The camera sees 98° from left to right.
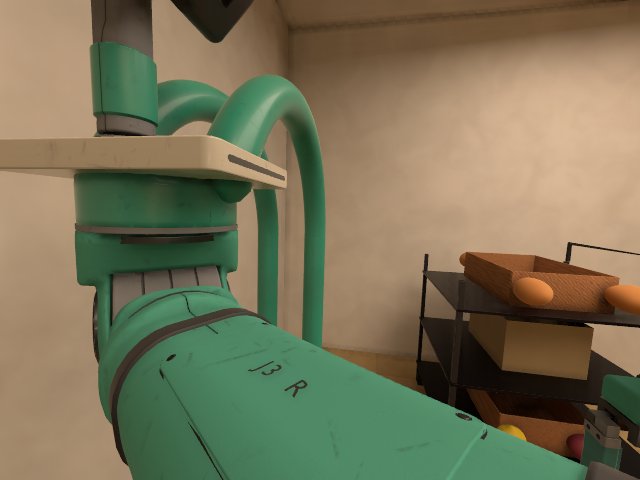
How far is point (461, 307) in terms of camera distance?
1.329 metres

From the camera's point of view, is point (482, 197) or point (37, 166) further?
point (482, 197)

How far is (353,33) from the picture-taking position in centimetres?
245.0

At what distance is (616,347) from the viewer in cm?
232.8

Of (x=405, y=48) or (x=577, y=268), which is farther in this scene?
(x=405, y=48)

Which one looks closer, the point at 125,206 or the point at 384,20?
the point at 125,206

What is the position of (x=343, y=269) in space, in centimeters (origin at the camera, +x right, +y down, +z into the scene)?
(22.6, 28.4, 267.6)

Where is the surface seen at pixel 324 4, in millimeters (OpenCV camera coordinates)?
(36, -1883, 2221)

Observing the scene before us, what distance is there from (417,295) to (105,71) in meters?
2.667

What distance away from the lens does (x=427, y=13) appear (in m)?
2.286

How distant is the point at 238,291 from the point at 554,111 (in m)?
2.817

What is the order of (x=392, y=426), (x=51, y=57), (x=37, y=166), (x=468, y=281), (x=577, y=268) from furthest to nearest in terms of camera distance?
(x=468, y=281), (x=577, y=268), (x=51, y=57), (x=37, y=166), (x=392, y=426)

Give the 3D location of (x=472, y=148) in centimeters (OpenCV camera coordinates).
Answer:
(130.3, -78.2, 237.3)

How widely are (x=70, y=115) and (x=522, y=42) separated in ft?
9.874

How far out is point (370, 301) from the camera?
266.1 cm

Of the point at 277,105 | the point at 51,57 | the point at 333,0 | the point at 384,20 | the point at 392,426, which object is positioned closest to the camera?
the point at 392,426

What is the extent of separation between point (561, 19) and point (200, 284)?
3.274m

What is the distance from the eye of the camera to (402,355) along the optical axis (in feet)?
8.718

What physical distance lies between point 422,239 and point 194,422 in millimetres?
2618

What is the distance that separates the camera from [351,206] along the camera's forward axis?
8.541 ft

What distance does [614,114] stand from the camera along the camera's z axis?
85.47 inches

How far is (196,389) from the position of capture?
102mm

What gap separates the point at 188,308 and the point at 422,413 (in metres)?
0.160
